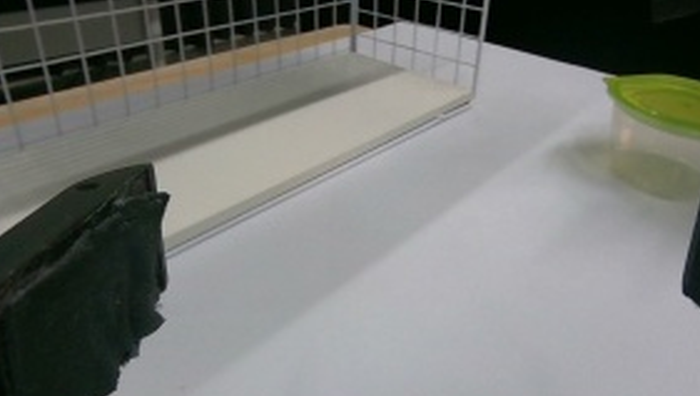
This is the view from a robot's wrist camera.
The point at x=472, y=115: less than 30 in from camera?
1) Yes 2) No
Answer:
1
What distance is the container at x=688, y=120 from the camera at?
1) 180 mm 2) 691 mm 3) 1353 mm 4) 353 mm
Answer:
4
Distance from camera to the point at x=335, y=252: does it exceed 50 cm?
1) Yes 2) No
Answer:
2
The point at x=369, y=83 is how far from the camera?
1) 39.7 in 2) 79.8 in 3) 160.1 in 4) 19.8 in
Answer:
4
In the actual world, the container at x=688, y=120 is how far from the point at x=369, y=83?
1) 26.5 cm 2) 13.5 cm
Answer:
1
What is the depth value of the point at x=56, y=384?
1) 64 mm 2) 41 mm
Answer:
1
